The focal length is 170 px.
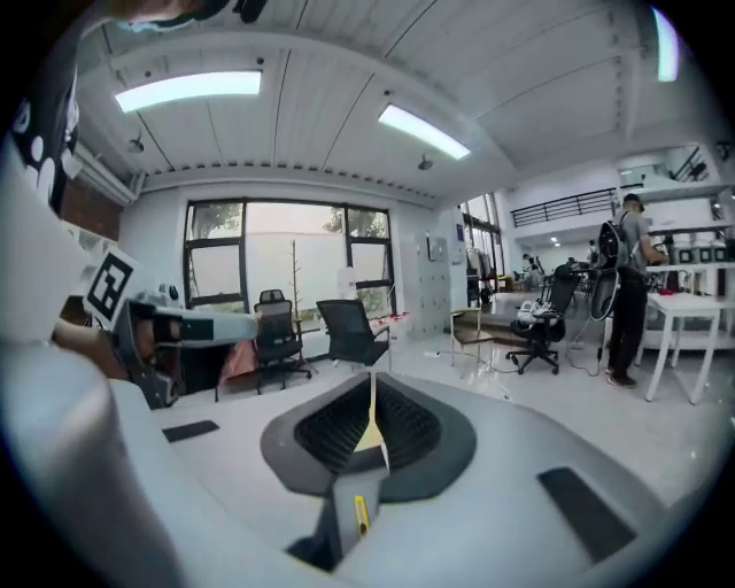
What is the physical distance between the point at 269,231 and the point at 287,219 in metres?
0.363

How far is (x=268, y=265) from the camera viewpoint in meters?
2.511

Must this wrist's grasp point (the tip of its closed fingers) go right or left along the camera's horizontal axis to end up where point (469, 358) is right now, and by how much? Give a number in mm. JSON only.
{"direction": "right", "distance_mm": 1318}

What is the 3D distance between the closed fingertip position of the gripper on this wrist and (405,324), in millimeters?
2910

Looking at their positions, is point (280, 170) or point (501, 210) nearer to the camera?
point (280, 170)

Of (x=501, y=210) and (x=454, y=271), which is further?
(x=501, y=210)

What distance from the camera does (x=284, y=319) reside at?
89.28 inches

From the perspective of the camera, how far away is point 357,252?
3246mm

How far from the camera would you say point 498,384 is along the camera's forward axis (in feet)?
4.470

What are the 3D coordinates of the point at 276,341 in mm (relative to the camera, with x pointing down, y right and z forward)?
(724, -1305, 2198)

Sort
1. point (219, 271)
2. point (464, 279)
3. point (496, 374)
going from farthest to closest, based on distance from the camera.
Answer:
point (464, 279) > point (219, 271) > point (496, 374)

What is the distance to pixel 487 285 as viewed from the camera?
4245mm

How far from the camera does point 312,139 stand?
67.05 inches

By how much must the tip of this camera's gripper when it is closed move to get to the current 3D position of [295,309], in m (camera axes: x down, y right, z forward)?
(0.206, -0.964, 2.058)

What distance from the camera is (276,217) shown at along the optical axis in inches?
100.59

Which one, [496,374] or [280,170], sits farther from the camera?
[280,170]

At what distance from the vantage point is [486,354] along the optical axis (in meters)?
2.039

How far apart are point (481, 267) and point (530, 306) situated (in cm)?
310.5

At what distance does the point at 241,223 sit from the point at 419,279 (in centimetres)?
306.3

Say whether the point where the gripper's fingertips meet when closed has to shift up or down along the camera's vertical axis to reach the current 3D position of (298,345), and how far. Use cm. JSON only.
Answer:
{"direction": "down", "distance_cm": 61.3}

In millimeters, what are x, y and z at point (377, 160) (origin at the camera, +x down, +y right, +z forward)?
(-1948, 110, 2258)

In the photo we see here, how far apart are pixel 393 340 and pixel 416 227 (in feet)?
7.544

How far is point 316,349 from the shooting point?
2.583m

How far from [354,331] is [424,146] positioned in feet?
8.367

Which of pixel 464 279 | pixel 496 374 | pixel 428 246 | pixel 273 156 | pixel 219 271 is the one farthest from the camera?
pixel 464 279

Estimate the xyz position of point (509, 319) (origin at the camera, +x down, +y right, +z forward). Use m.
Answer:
(0.514, 2.379, 2.481)

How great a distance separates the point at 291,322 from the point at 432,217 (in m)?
3.551
